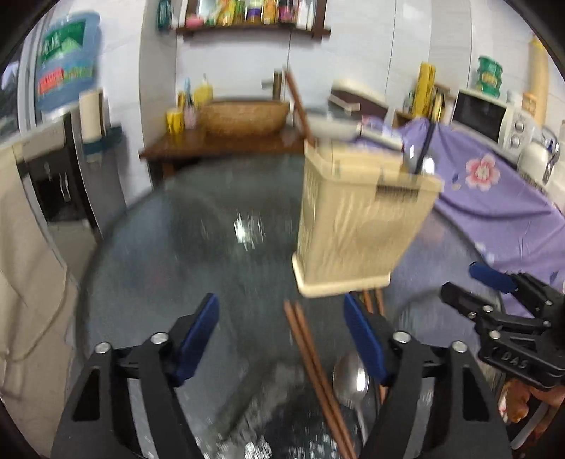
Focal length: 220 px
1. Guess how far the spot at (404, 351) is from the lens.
It's about 0.061 meters away.
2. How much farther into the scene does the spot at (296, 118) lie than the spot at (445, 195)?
0.133 meters more distance.
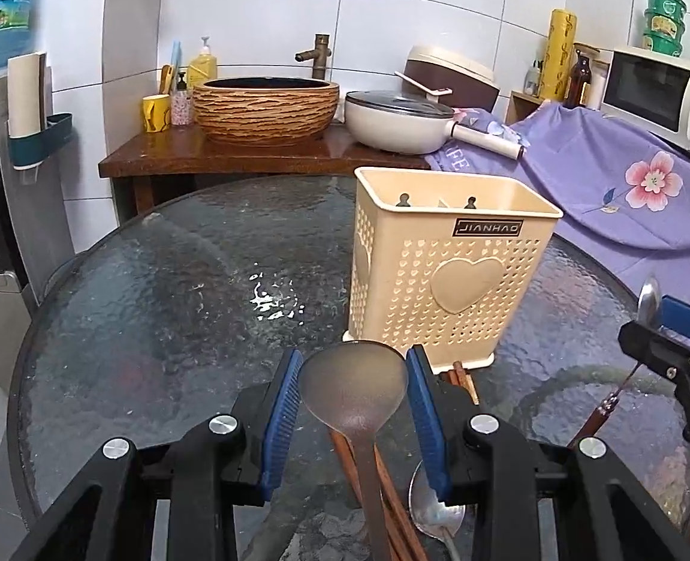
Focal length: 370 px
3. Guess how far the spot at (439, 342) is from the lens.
It's about 0.281 meters away.
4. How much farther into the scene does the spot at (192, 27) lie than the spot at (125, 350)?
0.615 meters more distance.
